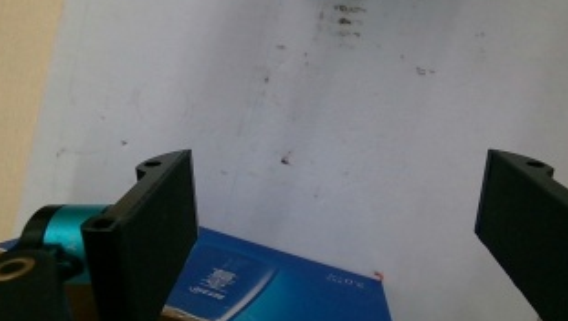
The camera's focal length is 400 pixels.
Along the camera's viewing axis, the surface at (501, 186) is 10.0 centimeters out.
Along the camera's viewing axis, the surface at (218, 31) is 36.7 centimeters out.
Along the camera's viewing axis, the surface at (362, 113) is 35.2 centimeters out.
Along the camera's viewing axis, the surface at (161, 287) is 8.7 centimeters out.
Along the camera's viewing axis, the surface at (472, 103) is 33.8 centimeters out.
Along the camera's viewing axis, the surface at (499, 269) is 34.2 centimeters out.
